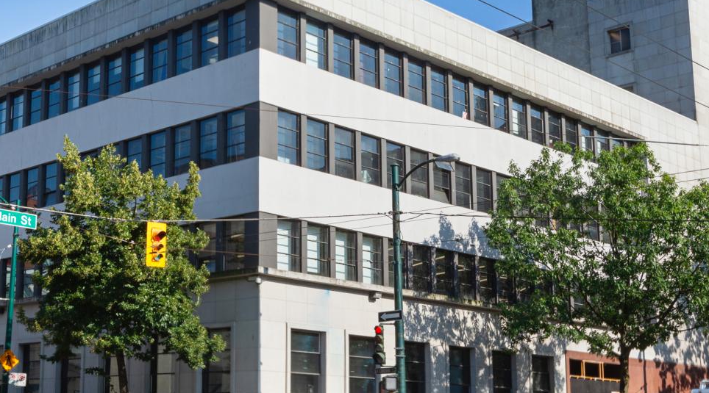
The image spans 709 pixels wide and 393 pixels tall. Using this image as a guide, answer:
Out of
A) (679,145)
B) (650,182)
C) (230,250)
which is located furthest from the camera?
(679,145)

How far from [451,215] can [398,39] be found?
6.47 meters

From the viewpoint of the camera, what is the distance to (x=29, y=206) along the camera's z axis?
38.8 m

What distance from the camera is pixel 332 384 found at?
32905 millimetres

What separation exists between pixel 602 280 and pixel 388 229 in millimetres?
7097

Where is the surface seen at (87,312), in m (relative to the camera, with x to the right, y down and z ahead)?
(-7.48, 3.25, 29.65)

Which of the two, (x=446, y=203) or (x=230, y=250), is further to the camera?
(x=446, y=203)

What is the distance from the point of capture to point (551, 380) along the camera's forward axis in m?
41.6

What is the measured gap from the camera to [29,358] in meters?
39.1

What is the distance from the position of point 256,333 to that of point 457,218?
1050 cm

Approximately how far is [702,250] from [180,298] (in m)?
16.8

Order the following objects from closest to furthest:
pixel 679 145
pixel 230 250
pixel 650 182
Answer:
pixel 230 250 → pixel 650 182 → pixel 679 145

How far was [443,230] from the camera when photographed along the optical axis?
37900 millimetres

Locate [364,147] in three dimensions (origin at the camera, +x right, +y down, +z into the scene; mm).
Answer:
(317, -1642, 36011)

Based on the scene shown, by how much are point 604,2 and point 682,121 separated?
8771 mm

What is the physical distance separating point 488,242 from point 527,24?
2671cm

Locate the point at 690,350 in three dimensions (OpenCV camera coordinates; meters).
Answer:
(15.05, 6.92, 49.53)

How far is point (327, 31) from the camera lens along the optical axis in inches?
1396

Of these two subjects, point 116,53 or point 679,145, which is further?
point 679,145

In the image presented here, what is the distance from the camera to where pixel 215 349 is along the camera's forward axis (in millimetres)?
30509

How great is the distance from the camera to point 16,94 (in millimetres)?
42045

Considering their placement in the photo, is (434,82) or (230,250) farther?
(434,82)

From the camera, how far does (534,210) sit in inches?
1476
